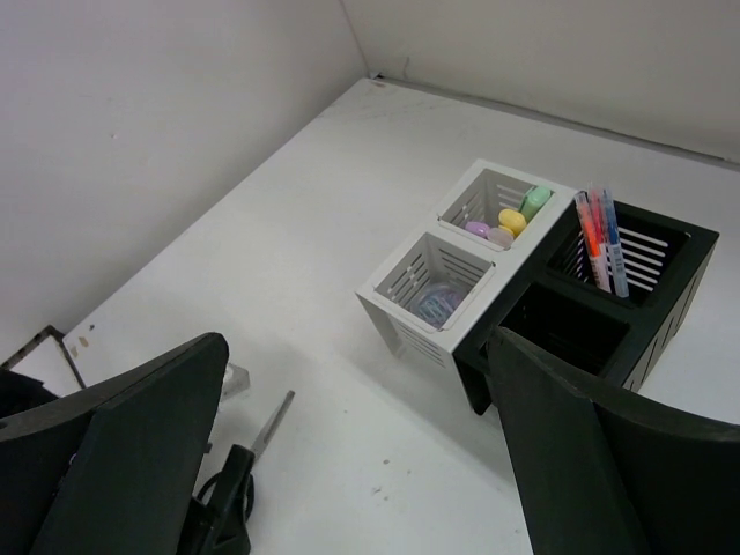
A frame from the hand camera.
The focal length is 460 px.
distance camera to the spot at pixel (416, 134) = 718 mm.
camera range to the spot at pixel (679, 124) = 540 mm.
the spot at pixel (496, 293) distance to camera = 361 mm.
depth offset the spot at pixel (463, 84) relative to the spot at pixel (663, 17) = 284 mm.
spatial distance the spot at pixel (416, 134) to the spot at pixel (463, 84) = 129 mm.
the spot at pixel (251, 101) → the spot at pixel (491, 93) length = 403 mm.
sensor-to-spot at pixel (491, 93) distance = 719 mm.
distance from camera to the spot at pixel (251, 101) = 783 mm.
